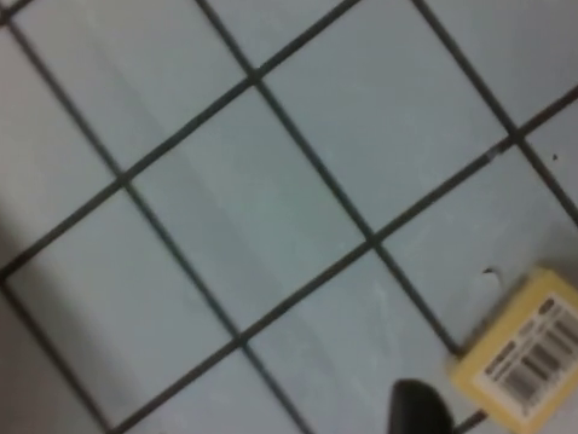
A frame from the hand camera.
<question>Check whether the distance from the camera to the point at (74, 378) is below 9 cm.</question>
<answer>Nope.</answer>
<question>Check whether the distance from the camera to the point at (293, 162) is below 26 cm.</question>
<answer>Yep.</answer>
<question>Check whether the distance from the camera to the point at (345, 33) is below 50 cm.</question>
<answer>Yep.</answer>
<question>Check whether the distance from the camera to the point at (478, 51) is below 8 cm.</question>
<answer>Nope.</answer>
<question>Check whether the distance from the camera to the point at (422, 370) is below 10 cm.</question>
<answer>Nope.</answer>
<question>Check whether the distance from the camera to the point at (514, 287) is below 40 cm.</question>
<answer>Yep.</answer>
